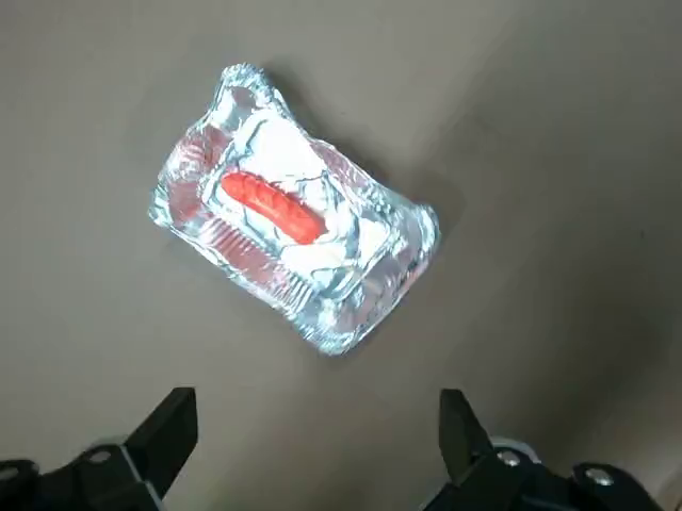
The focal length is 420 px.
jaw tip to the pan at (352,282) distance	0.237 metres
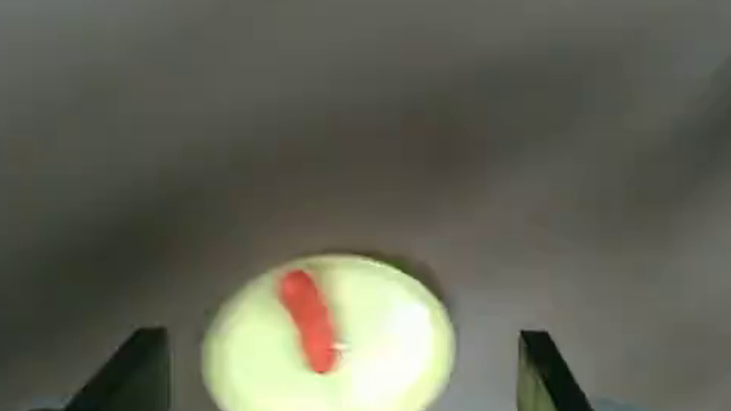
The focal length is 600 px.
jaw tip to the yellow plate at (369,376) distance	0.347 metres
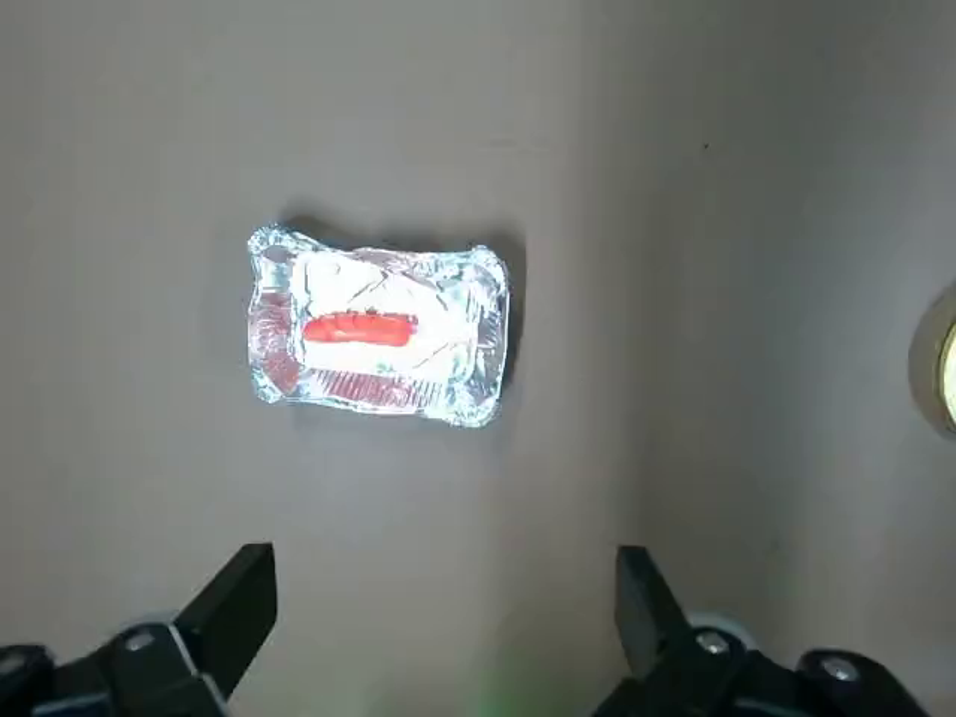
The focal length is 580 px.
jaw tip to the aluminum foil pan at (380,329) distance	0.386 metres
